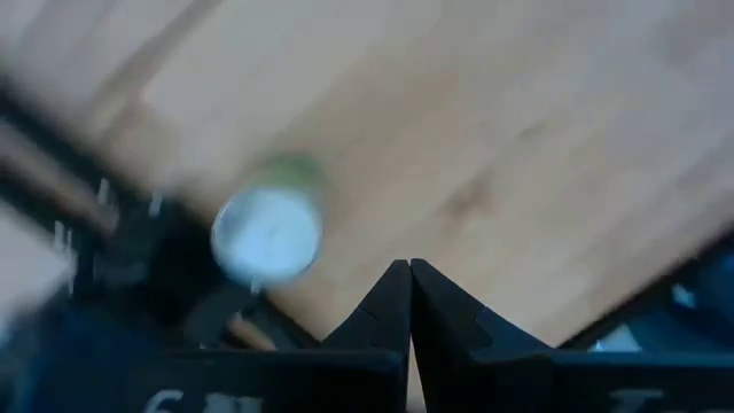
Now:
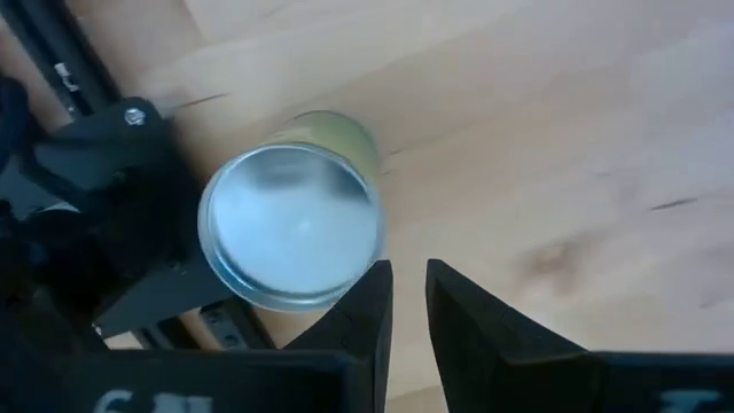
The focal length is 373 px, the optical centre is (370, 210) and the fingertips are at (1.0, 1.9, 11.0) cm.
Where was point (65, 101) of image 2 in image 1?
[110, 213]
